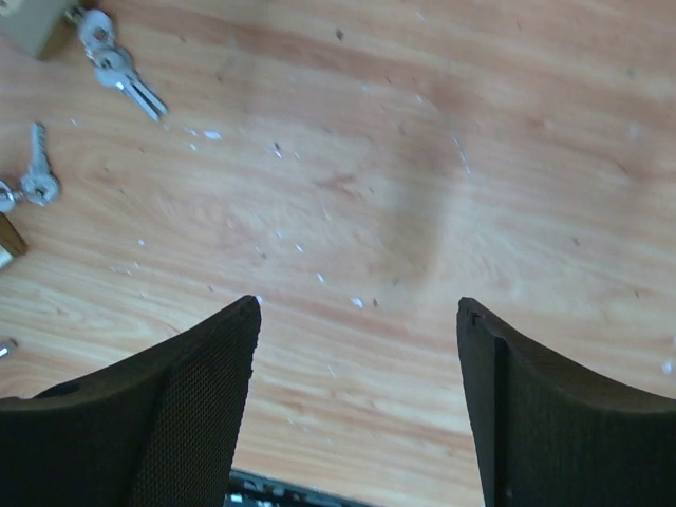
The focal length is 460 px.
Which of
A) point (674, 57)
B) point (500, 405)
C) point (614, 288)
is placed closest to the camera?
point (500, 405)

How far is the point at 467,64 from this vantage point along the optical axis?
0.760 feet

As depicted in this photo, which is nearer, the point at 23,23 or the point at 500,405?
the point at 500,405

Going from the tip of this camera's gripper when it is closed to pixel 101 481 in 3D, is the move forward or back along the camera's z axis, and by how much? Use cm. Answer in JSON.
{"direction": "back", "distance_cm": 8.2}

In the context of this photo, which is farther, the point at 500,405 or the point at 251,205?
the point at 251,205

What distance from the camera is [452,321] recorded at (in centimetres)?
26.6

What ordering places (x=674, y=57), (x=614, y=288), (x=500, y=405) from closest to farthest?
(x=500, y=405) < (x=674, y=57) < (x=614, y=288)

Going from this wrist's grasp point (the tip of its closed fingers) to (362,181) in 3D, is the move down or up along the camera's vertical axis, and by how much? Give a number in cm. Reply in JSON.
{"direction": "up", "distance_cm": 5.9}

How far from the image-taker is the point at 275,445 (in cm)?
30.2

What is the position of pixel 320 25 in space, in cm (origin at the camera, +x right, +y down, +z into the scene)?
(-0.9, -11.9, 23.8)

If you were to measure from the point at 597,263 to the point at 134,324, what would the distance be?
28.1 centimetres

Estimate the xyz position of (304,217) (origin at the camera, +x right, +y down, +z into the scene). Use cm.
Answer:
(-1.8, -2.1, 26.3)

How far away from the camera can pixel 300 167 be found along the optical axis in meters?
0.257

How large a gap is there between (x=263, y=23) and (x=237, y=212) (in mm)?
103

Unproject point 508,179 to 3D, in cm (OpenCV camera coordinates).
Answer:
(9.4, -4.1, 24.2)

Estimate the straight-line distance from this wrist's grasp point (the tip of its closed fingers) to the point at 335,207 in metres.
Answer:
0.119

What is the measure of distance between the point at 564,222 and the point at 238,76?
0.644 feet

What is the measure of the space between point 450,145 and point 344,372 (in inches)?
5.89

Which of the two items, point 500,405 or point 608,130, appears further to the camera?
point 608,130

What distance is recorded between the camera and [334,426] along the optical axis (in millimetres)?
293

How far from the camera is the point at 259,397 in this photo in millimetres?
295

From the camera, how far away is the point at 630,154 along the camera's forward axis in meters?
0.230

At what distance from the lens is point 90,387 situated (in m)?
0.081

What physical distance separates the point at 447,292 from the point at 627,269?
4.06 inches

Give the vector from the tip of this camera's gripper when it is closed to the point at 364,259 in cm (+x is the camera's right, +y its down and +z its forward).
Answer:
(0.9, -1.5, 11.5)

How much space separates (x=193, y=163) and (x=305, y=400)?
0.523 ft

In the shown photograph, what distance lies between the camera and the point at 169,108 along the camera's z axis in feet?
0.851
